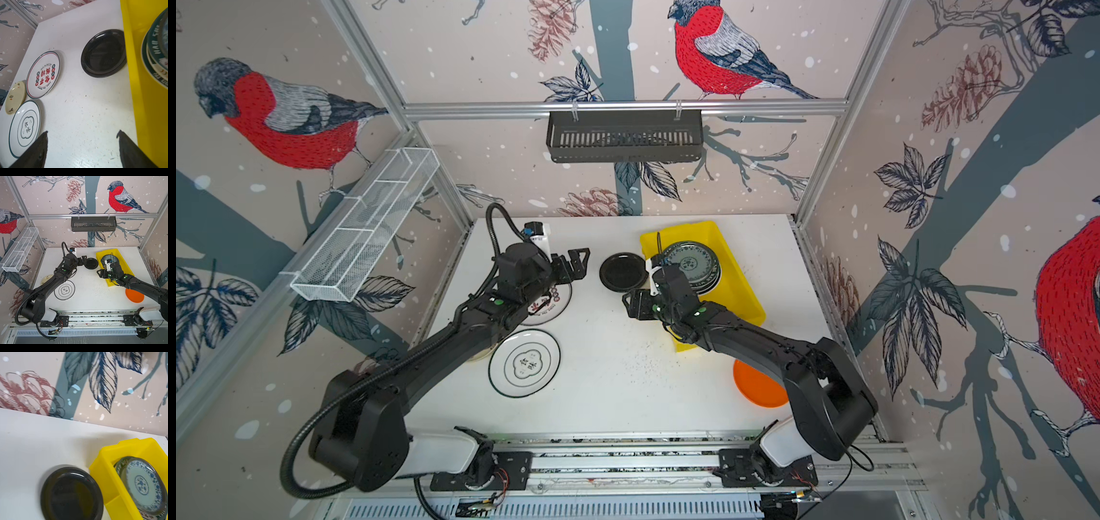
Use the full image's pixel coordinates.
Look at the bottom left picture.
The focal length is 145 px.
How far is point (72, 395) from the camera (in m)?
0.459
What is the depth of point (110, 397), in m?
0.505
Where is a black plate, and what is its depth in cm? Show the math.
Location: (72, 502)
Edges: (40, 502), (103, 502)
Apparent span = 103 - 40 = 63 px
Actual span: about 14.9 cm
Depth = focal length * actual span / apparent span = 145 * 14.9 / 63 = 34.3 cm
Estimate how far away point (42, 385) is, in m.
0.411
